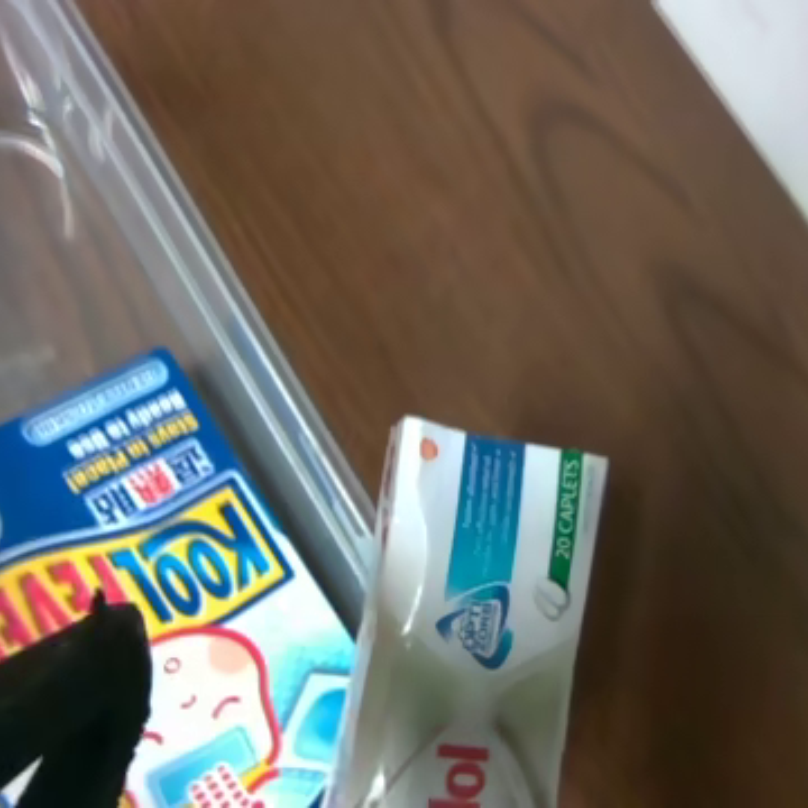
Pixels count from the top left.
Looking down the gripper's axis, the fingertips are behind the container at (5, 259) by 18.7 centimeters.
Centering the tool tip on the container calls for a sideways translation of 18.0 centimeters to the left.
